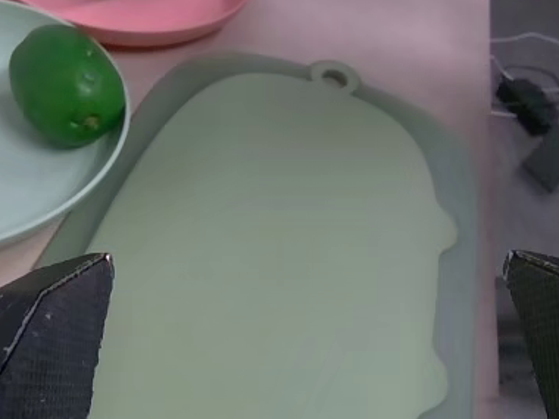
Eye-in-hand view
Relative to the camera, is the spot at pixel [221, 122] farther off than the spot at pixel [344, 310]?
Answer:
yes
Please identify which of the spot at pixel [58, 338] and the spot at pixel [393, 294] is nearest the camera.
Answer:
the spot at pixel [58, 338]
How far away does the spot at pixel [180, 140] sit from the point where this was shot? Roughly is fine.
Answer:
11 in
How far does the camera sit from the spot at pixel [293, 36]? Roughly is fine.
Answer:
14 in
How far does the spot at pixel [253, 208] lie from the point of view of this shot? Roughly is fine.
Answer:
11 in
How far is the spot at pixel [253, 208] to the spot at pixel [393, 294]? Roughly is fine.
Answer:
3 in
